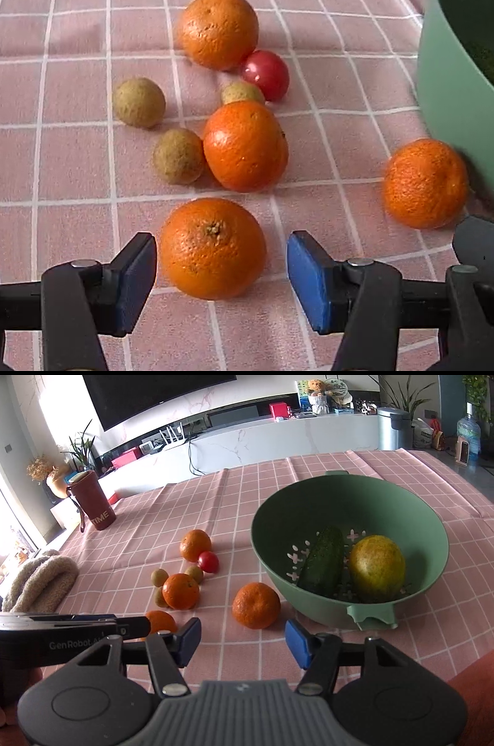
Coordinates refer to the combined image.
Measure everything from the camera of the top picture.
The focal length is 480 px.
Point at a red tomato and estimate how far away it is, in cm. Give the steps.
Position in the image: (265, 76)
Opposite edges: (249, 56), (286, 92)
Span in pixels = √((286 - 249)² + (92 - 56)²) = 52 px
Physical span ≈ 2.9 cm
Distance = focal length × physical span / span in pixels = 480 × 2.9 / 52 = 26.8 cm
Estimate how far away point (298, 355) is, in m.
0.188
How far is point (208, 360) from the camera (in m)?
0.183
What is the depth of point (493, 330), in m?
0.065
